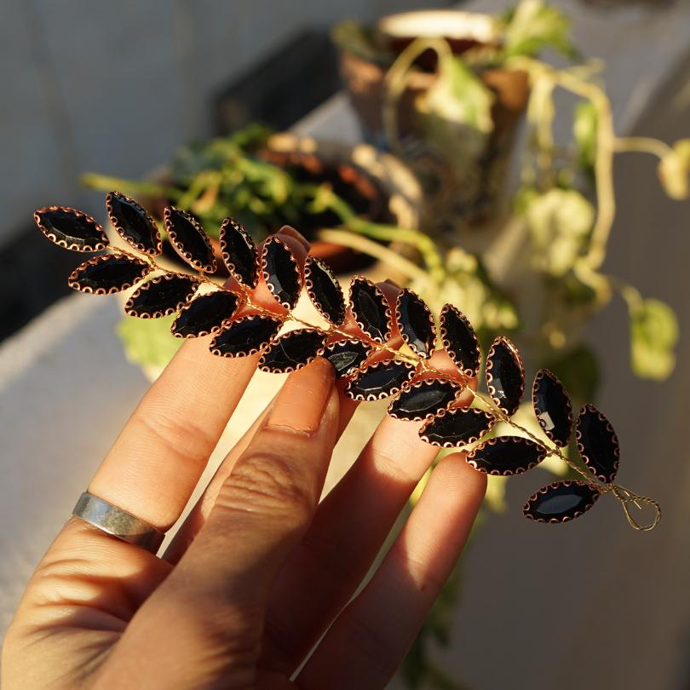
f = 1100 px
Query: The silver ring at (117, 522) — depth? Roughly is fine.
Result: 230mm
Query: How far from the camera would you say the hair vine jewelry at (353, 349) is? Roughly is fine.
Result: 231mm
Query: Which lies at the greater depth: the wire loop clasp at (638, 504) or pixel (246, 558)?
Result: The wire loop clasp at (638, 504)
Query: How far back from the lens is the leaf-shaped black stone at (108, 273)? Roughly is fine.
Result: 230mm
